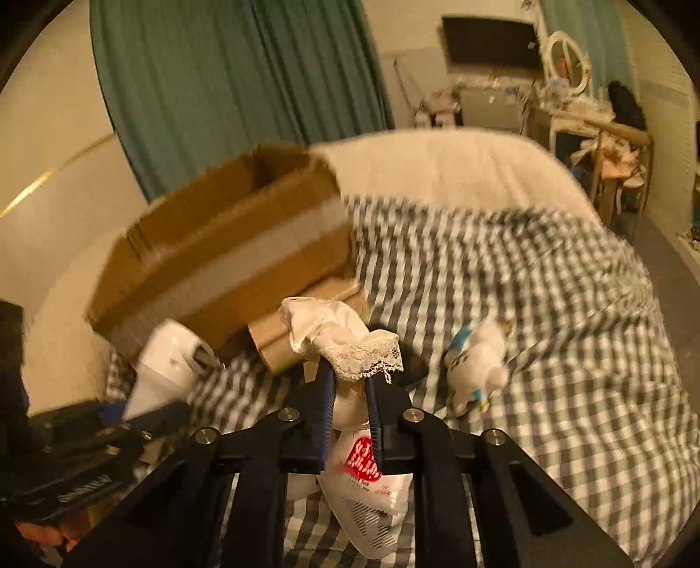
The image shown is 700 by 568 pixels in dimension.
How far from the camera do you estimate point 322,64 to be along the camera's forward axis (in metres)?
1.624

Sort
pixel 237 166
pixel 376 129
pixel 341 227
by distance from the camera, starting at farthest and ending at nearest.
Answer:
pixel 376 129 → pixel 237 166 → pixel 341 227

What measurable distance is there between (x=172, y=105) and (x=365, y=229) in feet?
4.876

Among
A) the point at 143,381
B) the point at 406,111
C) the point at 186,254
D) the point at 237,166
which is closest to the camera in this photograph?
the point at 143,381

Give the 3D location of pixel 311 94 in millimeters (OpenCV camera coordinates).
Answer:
(-331, -1709, 1844)

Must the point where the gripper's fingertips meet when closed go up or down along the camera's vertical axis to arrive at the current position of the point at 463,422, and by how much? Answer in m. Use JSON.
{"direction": "down", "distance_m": 0.061}

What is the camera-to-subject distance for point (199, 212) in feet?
1.181

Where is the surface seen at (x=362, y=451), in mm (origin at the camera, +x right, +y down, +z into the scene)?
(9, 108, 161)

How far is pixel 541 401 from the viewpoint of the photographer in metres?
0.157

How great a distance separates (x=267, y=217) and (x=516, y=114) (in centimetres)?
186.9

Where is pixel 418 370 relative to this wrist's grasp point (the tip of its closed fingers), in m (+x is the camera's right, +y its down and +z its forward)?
(0.053, 0.024, 0.070)

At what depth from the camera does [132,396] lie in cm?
12.2

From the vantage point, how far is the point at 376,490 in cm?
14.0

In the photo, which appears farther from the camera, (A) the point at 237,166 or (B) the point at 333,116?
(B) the point at 333,116

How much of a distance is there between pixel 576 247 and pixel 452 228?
0.166m

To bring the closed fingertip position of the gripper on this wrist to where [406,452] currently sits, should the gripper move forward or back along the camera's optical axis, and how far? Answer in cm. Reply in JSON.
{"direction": "back", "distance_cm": 6.2}

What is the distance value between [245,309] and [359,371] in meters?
0.164

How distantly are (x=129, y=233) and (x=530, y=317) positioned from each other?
20.63 inches

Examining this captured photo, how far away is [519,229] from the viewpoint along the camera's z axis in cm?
28.1

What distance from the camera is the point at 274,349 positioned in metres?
0.205

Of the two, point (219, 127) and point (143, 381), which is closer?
point (143, 381)

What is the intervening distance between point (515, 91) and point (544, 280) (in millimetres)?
1806

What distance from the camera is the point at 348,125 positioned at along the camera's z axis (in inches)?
78.36

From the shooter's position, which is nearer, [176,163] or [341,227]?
[341,227]

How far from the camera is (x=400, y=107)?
5.680 feet

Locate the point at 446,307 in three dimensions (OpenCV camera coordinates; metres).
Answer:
(0.098, 0.014, 0.262)

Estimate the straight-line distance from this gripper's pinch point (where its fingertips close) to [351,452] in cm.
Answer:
8.1
